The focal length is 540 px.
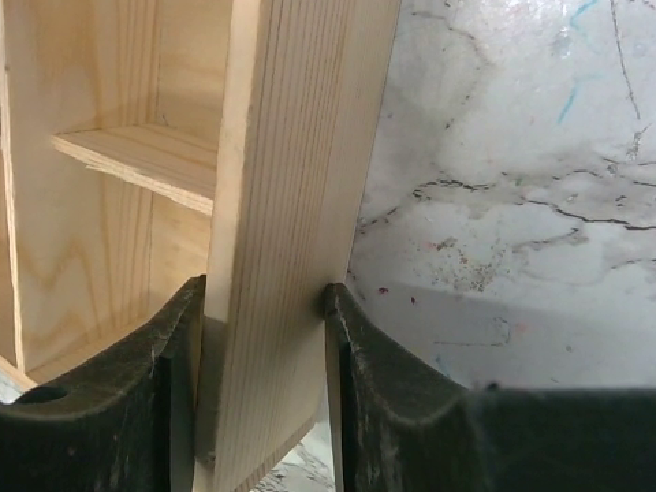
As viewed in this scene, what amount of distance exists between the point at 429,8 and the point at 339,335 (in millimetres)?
77

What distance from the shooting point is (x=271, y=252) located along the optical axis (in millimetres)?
113

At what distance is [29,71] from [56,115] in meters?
0.014

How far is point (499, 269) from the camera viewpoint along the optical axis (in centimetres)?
13.2

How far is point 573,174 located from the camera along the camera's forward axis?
4.63 inches

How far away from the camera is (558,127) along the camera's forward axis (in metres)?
0.116

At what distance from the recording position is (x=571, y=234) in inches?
4.76

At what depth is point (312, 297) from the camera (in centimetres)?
13.9

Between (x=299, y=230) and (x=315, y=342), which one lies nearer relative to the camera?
(x=299, y=230)

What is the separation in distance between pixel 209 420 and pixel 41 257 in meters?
0.075

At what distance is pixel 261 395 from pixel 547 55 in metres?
0.101

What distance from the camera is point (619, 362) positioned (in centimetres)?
12.3

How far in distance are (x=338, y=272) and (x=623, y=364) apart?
0.070 m

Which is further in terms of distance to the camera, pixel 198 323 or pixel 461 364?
pixel 461 364

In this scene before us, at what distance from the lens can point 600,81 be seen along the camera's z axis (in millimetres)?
110

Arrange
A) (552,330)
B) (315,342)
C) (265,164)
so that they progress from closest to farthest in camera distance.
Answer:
(265,164) → (552,330) → (315,342)

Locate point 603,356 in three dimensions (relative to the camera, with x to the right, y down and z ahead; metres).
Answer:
(0.062, 0.025, 0.125)

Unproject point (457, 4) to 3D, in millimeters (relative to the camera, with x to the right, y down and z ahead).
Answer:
(29, -54, 120)

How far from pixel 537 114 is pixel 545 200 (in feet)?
0.063

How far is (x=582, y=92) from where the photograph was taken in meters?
0.112

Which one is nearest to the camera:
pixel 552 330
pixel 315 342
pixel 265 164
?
pixel 265 164

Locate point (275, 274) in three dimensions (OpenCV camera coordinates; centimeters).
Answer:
(-1.2, 0.6, 11.8)
